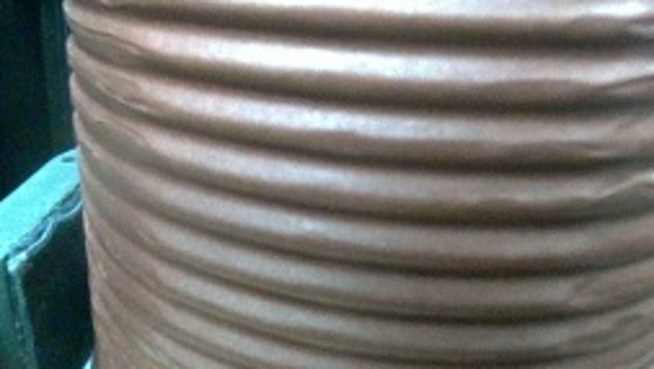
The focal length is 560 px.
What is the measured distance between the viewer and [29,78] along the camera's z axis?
120.5 cm

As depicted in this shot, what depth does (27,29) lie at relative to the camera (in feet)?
3.846

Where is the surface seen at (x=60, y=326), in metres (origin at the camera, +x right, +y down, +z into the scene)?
(-0.034, 0.018, 0.072)

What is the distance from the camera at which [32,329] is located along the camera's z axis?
6.7 centimetres

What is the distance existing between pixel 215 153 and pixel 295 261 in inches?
0.45

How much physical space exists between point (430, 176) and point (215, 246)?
0.064 ft

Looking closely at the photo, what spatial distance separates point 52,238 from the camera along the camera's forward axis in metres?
0.069

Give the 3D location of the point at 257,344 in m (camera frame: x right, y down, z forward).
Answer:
(-0.006, 0.014, 0.052)

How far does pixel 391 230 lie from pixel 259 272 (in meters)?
0.012

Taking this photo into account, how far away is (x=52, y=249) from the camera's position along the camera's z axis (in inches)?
2.71

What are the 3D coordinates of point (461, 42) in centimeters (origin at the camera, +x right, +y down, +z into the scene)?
(1.0, -1.1, 4.2)

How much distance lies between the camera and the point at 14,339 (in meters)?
0.066

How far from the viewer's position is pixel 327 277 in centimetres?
4.8

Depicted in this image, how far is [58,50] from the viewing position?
1187 millimetres

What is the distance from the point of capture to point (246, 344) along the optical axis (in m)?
0.052
